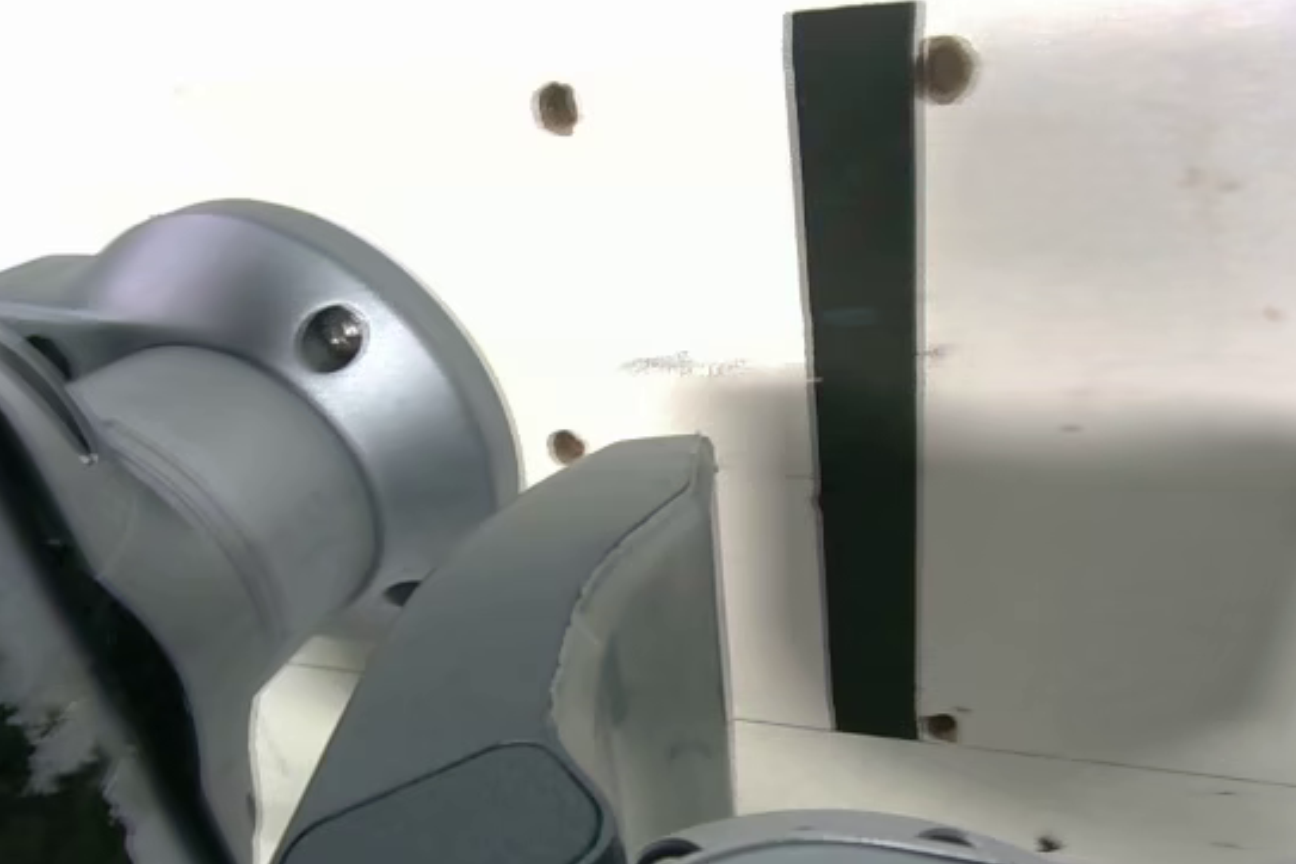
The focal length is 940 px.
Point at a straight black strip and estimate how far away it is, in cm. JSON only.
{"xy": [848, 53], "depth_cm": 14.2}
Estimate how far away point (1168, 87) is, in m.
0.134
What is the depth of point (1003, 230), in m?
0.150
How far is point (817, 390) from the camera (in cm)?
17.4
